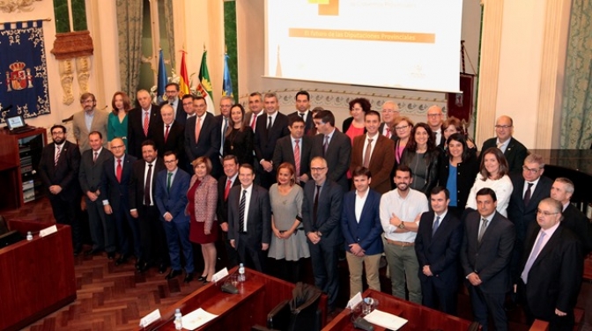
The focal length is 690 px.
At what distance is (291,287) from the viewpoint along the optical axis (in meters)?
5.70

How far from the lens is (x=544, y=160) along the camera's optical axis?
6922 millimetres

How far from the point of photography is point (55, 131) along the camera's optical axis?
773 centimetres

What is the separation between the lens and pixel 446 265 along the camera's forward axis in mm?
5480

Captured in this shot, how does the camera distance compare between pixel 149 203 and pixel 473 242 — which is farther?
pixel 149 203

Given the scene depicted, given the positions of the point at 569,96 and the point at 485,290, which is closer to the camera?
the point at 485,290

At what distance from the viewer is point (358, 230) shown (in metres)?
6.00

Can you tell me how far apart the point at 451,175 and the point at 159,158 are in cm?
301

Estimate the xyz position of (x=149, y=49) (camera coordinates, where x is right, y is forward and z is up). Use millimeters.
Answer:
(-2435, 11422, 1923)

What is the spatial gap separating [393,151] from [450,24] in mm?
3069

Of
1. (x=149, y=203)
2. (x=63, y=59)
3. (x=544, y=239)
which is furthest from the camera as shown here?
(x=63, y=59)

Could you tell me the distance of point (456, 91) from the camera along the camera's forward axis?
29.4ft

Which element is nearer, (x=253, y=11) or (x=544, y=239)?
(x=544, y=239)

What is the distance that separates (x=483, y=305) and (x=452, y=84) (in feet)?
13.5

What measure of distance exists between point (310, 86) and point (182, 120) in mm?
3519

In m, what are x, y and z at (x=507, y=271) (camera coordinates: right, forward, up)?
(1.65, 5.36, -0.83)

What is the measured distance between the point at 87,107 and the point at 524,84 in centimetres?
521

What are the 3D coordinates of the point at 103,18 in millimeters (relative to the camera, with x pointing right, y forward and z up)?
(-3023, 10805, 2317)

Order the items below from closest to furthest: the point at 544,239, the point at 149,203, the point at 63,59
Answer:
1. the point at 544,239
2. the point at 149,203
3. the point at 63,59

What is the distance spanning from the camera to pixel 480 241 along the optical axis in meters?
5.31

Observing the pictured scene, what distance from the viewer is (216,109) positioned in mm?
11055

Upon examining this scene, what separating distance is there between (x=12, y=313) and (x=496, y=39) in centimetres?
597

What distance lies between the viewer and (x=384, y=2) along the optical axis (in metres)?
9.43
